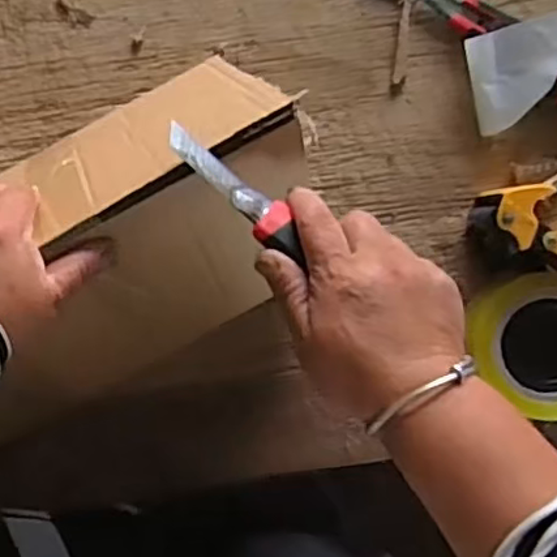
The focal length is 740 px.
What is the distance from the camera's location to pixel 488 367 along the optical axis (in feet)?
1.937

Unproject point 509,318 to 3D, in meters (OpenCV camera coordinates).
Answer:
(0.175, 0.031, 0.594)

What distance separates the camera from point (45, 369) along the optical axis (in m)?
0.595

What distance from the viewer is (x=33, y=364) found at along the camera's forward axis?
0.590m

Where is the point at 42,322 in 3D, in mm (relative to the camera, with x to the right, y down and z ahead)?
(-194, 37, 588)

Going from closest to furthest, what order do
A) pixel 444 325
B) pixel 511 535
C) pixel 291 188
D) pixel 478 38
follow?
1. pixel 511 535
2. pixel 444 325
3. pixel 291 188
4. pixel 478 38

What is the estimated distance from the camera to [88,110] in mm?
591

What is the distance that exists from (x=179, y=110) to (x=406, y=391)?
0.244m

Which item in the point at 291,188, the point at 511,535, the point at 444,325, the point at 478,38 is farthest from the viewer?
the point at 478,38

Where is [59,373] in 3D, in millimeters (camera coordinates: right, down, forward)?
(-183, 80, 600)

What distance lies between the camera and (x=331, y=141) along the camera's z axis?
2.015 feet

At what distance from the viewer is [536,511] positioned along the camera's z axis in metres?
0.359

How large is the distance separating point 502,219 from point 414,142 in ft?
0.331

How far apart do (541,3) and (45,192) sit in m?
0.424

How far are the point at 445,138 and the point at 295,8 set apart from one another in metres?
0.161

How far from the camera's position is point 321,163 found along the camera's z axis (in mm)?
605

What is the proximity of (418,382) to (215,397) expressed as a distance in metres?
0.274

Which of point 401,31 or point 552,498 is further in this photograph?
point 401,31

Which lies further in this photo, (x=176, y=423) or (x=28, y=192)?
(x=176, y=423)

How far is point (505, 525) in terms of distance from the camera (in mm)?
360

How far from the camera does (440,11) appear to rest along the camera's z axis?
613mm

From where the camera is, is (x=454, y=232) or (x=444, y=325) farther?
(x=454, y=232)

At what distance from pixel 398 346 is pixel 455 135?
28.8cm
